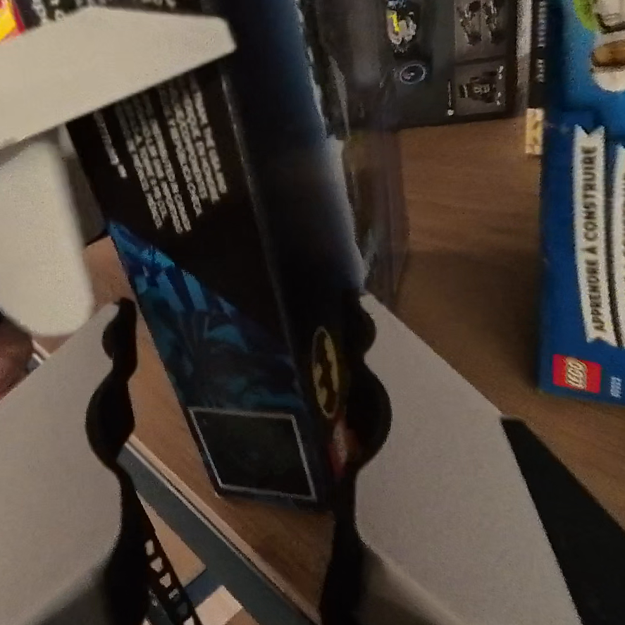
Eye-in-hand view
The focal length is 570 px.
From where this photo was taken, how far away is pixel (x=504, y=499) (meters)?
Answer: About 0.081m from the camera.
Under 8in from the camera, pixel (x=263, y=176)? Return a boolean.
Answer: True
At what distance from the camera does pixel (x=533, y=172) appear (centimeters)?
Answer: Approximately 39.8cm.
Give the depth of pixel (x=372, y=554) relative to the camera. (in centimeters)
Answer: I'd say 7.0cm.
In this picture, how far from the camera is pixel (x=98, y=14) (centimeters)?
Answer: I'd estimate 10.3cm.
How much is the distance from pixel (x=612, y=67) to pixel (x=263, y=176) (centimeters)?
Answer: They're about 9.1cm apart.
